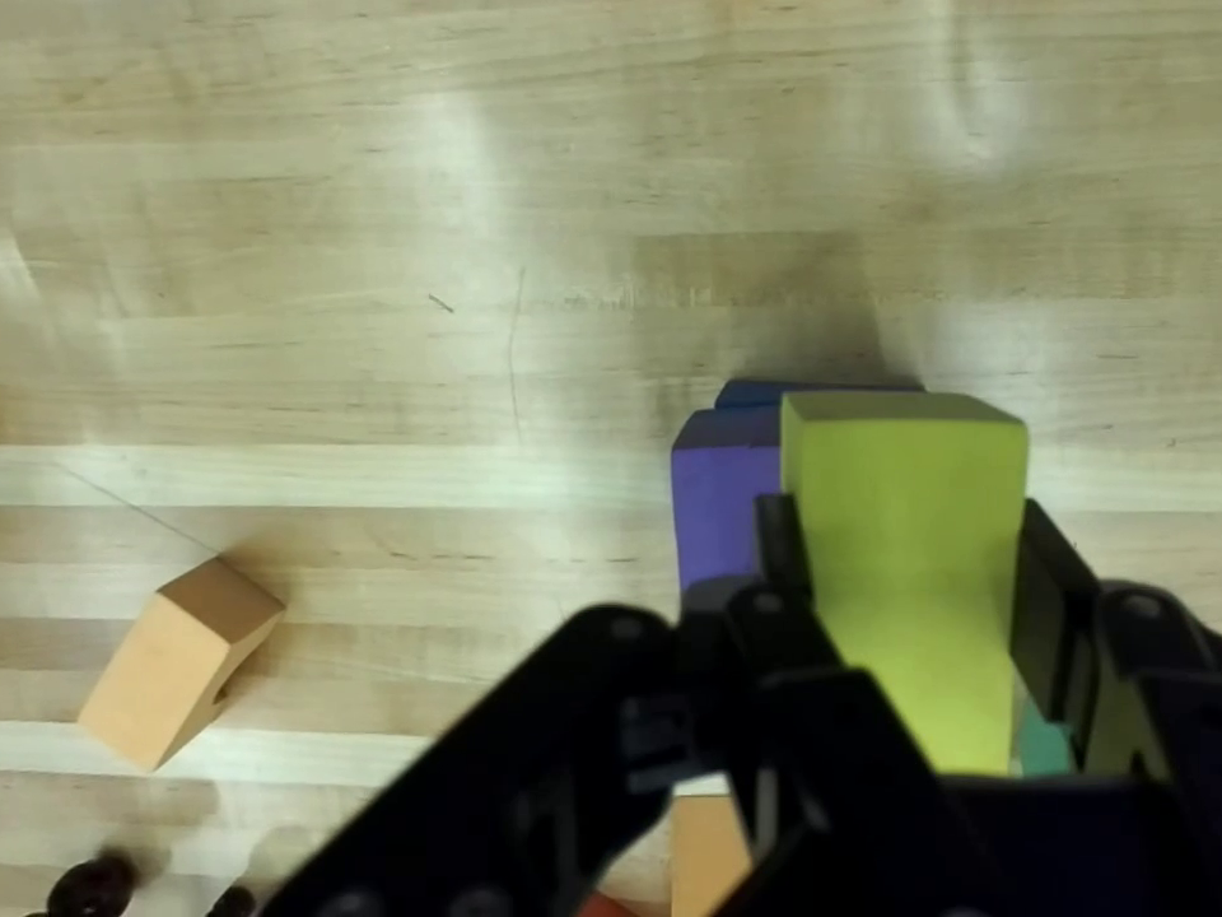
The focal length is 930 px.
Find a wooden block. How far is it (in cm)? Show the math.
Location: (208, 619)
Edge pixels: (119, 754), (238, 573)
Apparent size = √((238 − 119)² + (754 − 573)²) = 217 px
Actual size ≈ 8.6 cm
Depth = focal length × actual size ÷ apparent size = 930 × 8.6 ÷ 217 = 36.9 cm
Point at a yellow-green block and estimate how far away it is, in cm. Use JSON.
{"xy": [904, 460], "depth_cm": 15.3}
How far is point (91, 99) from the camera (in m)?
0.348
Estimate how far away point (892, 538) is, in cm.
15.5
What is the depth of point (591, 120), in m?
0.329
